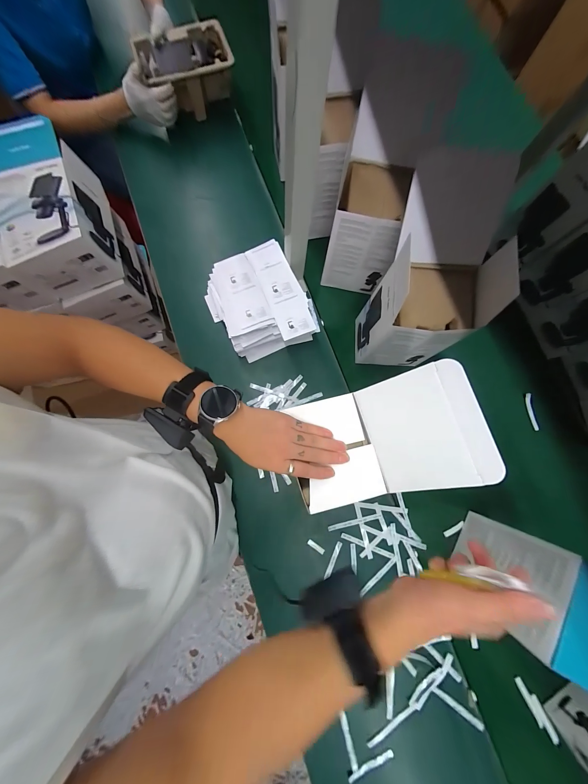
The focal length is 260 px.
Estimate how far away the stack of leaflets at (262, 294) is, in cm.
61.2
